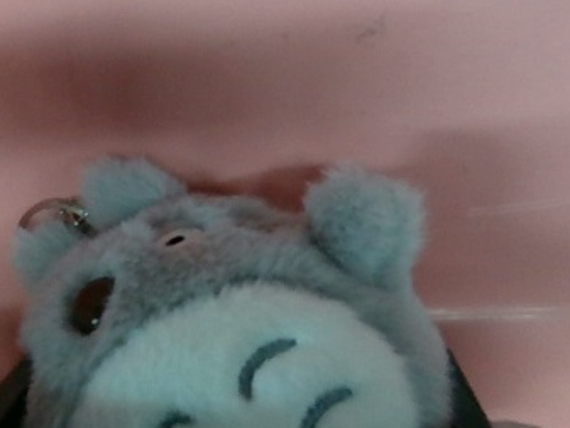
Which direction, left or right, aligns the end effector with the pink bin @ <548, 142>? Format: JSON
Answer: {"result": "right"}
